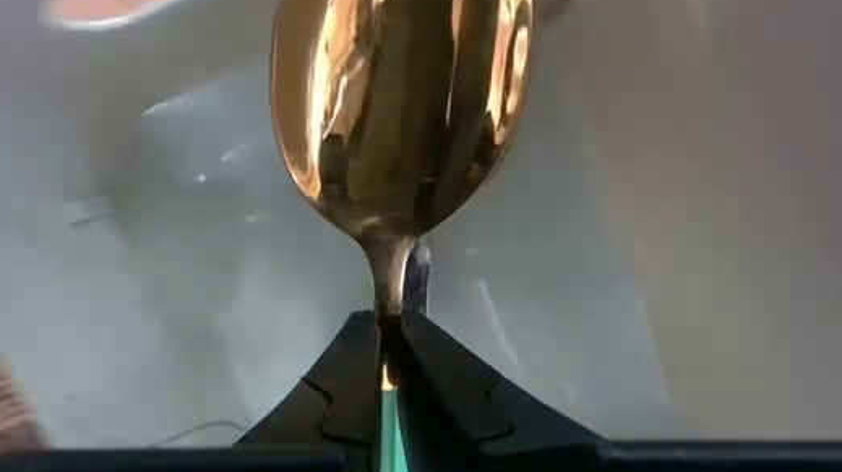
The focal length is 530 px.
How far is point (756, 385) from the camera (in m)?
0.151
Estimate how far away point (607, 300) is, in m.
0.147
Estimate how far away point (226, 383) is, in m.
0.155
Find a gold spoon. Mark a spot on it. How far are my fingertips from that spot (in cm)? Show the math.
Where the fingertips would meet: pixel (397, 342), depth ≈ 10.9 cm
Gold spoon: pixel (404, 34), depth ≈ 8.8 cm
Ahead = object depth − fingertip depth = 8.8 − 10.9 = -2.1 cm
Right of the fingertips ≈ -0.1 cm
Down from the fingertips ≈ -5.5 cm
Straight-line distance = √(ahead² + right² + down²) = √((-2.1)² + (-0.1)² + (-5.5)²) = 5.9 cm
